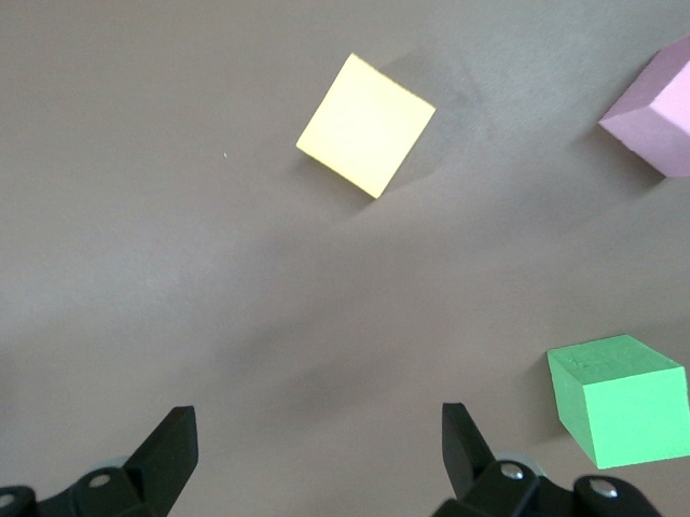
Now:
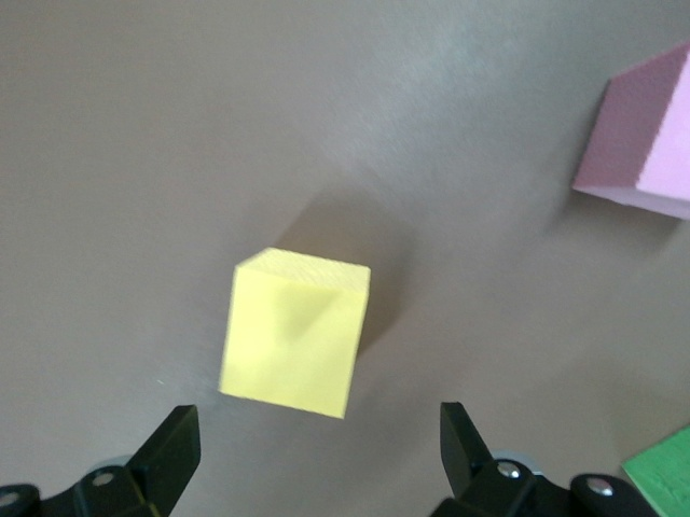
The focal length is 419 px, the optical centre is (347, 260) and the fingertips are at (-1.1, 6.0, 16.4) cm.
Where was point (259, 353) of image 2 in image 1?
[337, 130]
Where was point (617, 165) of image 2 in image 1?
[641, 96]
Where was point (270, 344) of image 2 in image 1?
[348, 124]
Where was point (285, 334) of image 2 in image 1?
[363, 121]
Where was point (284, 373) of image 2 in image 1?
[349, 148]
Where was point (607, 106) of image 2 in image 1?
[650, 66]
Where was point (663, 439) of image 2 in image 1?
[584, 342]
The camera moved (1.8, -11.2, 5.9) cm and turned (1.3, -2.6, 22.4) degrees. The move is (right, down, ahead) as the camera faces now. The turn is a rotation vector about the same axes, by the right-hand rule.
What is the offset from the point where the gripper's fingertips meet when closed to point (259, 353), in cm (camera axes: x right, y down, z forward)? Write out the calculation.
Match in image 1: (337, 130)
Lens distortion: small
Without the rotation = (337, 130) rotated by (-1.3, 2.6, -22.4) degrees = (309, 150)
Parallax in y = 150 - 353 = -203 px
Pixels from centre = 150 - 260 = -110 px
Depth = (focal length · move down - pixels from centre · move ahead) / parallax = (419 · (-11.2) - (-110) · 5.9) / (-203) = (-4692.8 - (-649)) / (-203) = -4043.8 / (-203) = 19.9 cm
Right of the camera = (x - centre x) · depth / focal length = (259 - 347) · 19.9 / 419 = -4.2 cm
Down from the camera = (y - centre y) · depth / focal length = (353 - 260) · 19.9 / 419 = 4.4 cm
Offset = (right, down, depth) - fingertips = (-4.2, 4.4, 19.9) - (-1.1, 6.0, 16.4) = (-3.1, -1.6, 3.5) cm
Between the fingers? no
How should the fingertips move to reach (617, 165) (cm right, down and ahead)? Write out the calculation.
Match in image 1: (641, 96)
Lens distortion: small
Without the rotation = (641, 96) rotated by (-1.3, 2.6, -22.4) degrees = (580, -3)
Parallax in y = -3 - 165 = -168 px
Pixels from centre = -3 - 260 = -263 px
Depth = (focal length · move down - pixels from centre · move ahead) / parallax = (419 · (-11.2) - (-263) · 5.9) / (-168) = (-4692.8 - (-1551.7)) / (-168) = -3141.1 / (-168) = 18.7 cm
Right of the camera ≈ 12.2 cm
Down from the camera ≈ -4.3 cm
Offset = (right, down, depth) - fingertips = (12.2, -4.3, 18.7) - (-1.1, 6.0, 16.4) = (13.3, -10.3, 2.3) cm
Between the fingers? no
